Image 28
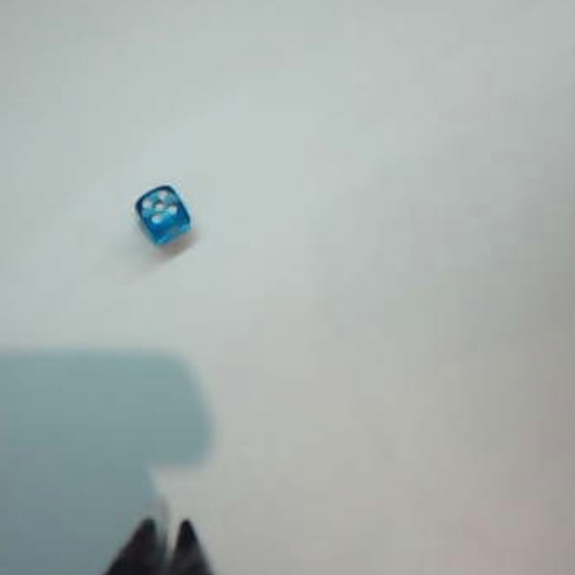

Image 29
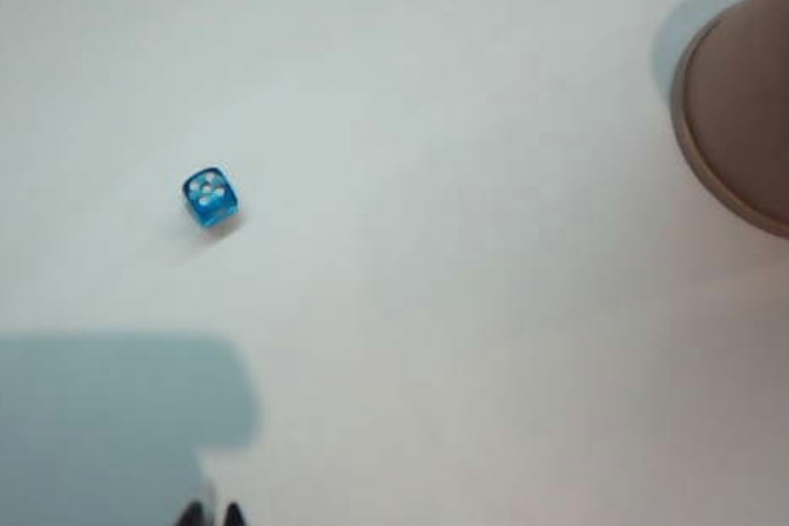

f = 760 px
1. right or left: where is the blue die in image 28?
left
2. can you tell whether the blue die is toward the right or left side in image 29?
left
